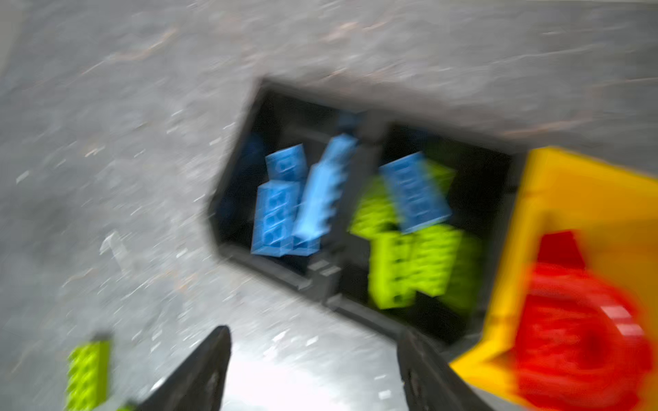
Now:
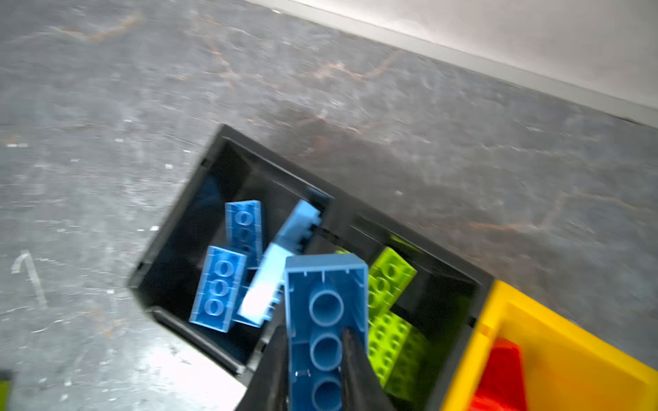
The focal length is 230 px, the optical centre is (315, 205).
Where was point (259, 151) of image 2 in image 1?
[296, 92]
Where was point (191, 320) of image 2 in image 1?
[253, 251]
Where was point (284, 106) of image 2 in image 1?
[305, 70]
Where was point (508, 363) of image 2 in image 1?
[565, 246]
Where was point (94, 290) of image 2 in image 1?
[166, 255]
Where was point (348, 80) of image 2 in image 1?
[359, 35]
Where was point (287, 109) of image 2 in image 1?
[308, 72]
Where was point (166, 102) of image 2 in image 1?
[205, 91]
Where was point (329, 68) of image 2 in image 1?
[340, 29]
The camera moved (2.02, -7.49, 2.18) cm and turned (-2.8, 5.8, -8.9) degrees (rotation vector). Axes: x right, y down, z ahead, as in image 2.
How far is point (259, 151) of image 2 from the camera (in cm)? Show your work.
Same point in image 1: (296, 92)
Lens distortion: small, but non-square pixels can throw off triangulation
Estimated depth: about 18.7 cm
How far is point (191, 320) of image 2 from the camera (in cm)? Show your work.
Same point in image 1: (253, 251)
Lens distortion: small, but non-square pixels can throw off triangulation
Estimated depth: about 19.9 cm
